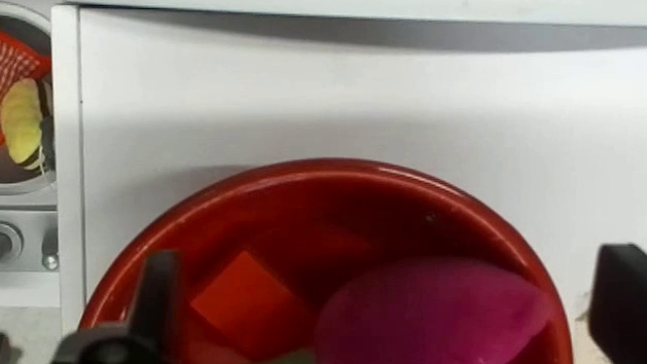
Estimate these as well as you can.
The plushie at pixel (421, 344) — depth (m)? Answer in a sentence. -> It's roughly 0.226 m from the lens.
As seen in the photo, which lies farther from the camera: the bowl at pixel (327, 187) or the surface at (533, 117)? Tell me briefly. -> Probably the surface at (533, 117).
Relative to the camera, is the surface at (22, 21) nearer than the surface at (548, 294)? (yes/no) -> no
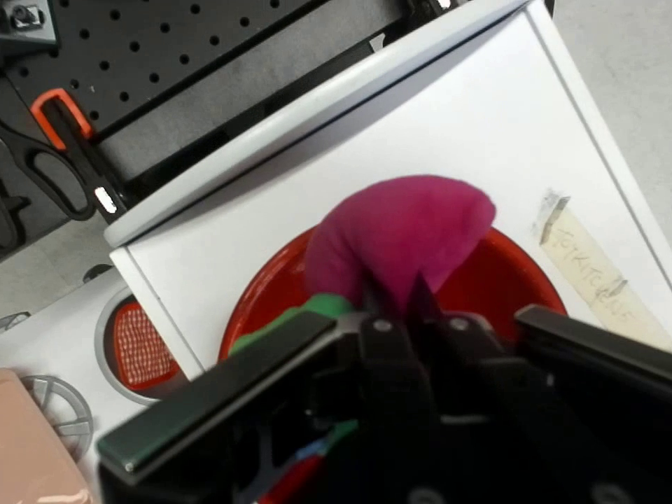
The red bowl at pixel (533, 273) — depth (m)? Answer in a sentence. -> It's roughly 0.226 m from the lens.
As seen in the photo, which lies farther from the camera: the surface at (304, 97) or the surface at (374, 31)? Tell me briefly. -> Probably the surface at (374, 31).
Relative to the camera, is the surface at (113, 276) nearer than the surface at (376, 94)? (yes/no) -> no
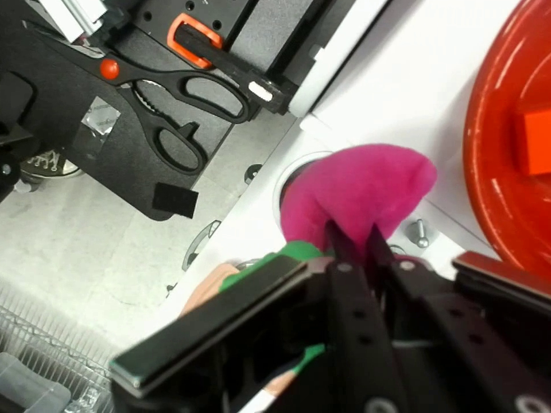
The surface at (82, 193) — depth (m)? Answer in a sentence. -> It's roughly 1.223 m from the lens.
As seen in the photo, which lies farther from the camera: the surface at (116, 272) or the surface at (538, 243)? Tell me briefly. -> Probably the surface at (116, 272).
Relative to the camera, is the surface at (442, 82) nearer than the surface at (476, 204)? (yes/no) -> no
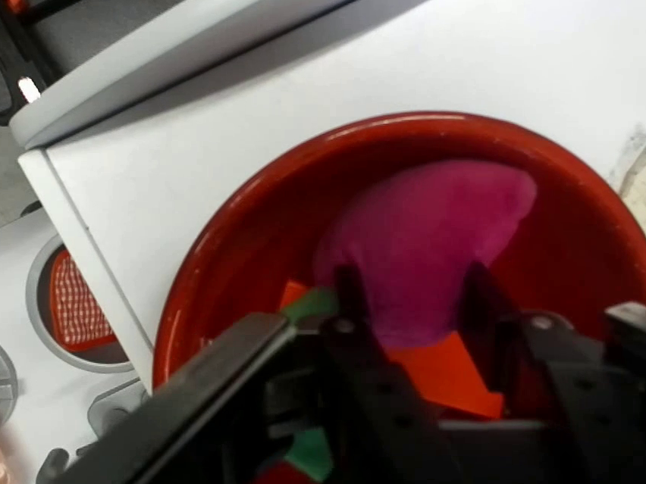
The surface at (89, 479) — depth (m)? Answer in a sentence. -> It's roughly 0.077 m from the lens.
As seen in the photo, which lies farther from the camera: the beetroot plushie at pixel (428, 205) or the surface at (522, 319)? Tell me briefly. -> Probably the beetroot plushie at pixel (428, 205).
Relative to the camera, is the surface at (594, 147) nearer than the surface at (640, 482)? (yes/no) -> no
